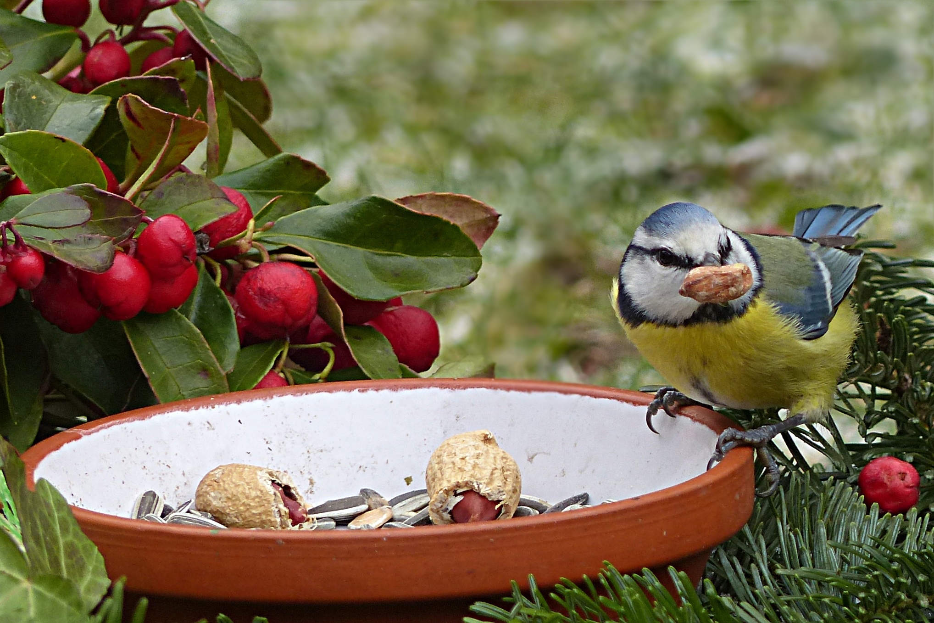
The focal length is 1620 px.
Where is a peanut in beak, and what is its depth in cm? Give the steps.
Pixel: (717, 283)
Endpoints: (678, 289), (752, 278)
Span in pixels = √((752 − 678)² + (289 − 278)²) = 75 px
Physical span ≈ 1.5 cm
Distance = focal length × physical span / span in pixels = 1620 × 1.5 / 75 = 32.4 cm
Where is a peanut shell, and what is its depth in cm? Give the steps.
Pixel: (247, 497)
Endpoints: (198, 488), (306, 507)
Span in pixels = √((306 − 198)² + (507 − 488)²) = 110 px
Physical span ≈ 2.0 cm
Distance = focal length × physical span / span in pixels = 1620 × 2.0 / 110 = 29.5 cm
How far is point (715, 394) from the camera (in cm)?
33.6
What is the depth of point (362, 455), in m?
0.321
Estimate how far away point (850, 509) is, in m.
0.284
